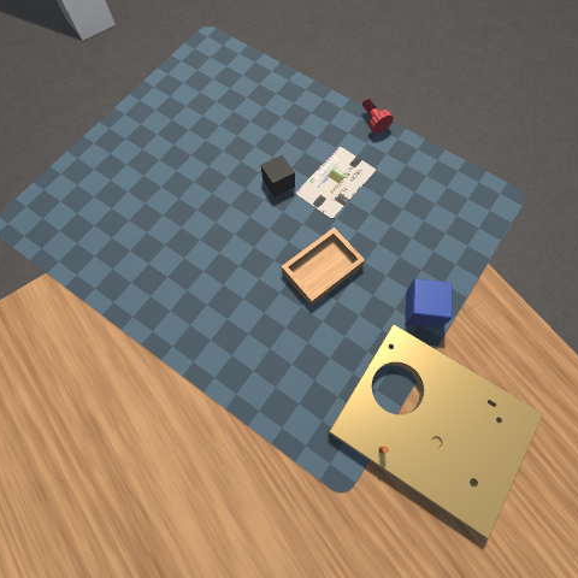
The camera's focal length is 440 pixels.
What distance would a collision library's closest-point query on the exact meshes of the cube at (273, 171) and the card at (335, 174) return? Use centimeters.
0.6 cm
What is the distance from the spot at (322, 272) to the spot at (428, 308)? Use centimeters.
11.5 cm
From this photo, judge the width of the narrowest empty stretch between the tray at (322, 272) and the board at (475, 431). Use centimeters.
6.9 cm
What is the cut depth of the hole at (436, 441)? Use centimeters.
0.3 cm
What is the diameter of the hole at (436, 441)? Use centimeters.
1.0 cm
